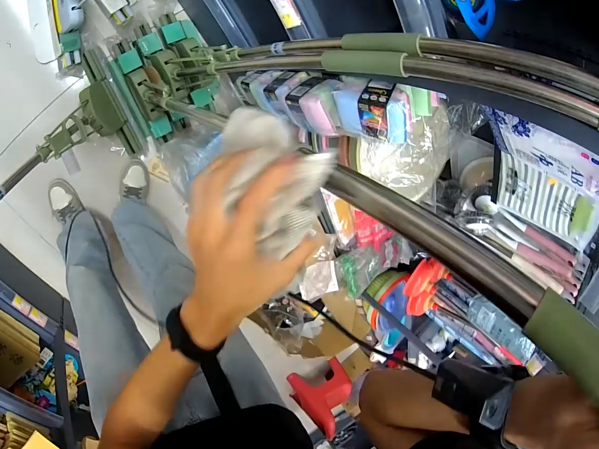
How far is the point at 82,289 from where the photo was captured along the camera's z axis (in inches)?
20.42

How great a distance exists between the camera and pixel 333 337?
169.9 centimetres

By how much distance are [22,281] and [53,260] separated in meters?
0.147

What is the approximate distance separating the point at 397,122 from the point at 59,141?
2.345 feet

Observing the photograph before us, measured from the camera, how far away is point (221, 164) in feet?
0.752

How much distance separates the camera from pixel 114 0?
0.617 metres

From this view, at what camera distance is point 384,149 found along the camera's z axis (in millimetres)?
530

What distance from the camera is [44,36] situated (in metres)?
0.567

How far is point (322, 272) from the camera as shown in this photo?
4.437 feet

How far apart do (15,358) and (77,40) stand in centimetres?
101.0

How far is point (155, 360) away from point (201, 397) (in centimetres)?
23.6

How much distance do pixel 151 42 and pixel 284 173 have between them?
33.22 inches

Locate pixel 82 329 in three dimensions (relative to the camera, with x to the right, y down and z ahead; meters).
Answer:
(-0.390, 0.190, 0.455)

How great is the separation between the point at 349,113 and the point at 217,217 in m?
0.400

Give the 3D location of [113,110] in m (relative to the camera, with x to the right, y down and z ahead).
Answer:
(-0.530, -0.351, 0.775)

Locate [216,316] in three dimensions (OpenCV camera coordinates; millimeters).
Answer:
(-73, 82, 266)

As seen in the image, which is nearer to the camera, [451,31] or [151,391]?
[151,391]

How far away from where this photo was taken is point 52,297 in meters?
0.833

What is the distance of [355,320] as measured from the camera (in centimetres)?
176.2
